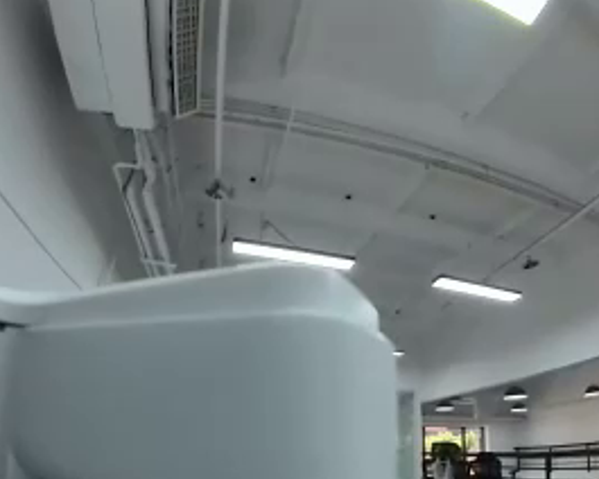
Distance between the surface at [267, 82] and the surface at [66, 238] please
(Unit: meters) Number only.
1.781
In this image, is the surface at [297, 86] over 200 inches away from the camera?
no
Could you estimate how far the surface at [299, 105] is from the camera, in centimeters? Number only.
239.8
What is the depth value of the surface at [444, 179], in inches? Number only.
120.8
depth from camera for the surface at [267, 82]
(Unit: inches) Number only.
89.7
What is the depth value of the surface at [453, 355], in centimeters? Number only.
559.6
